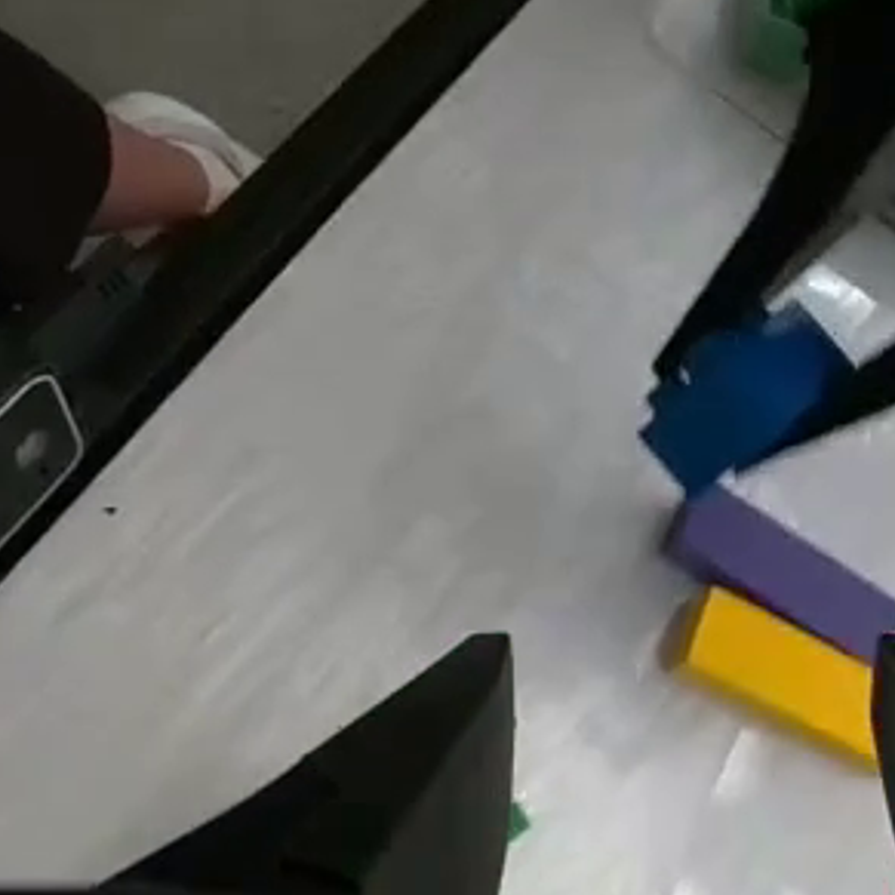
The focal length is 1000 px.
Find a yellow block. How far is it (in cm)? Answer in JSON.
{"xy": [742, 653], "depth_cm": 28.5}
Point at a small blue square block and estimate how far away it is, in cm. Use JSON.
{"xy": [761, 367], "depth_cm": 20.1}
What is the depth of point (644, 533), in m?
0.30
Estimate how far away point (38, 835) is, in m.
0.23
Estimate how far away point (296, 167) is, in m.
0.30
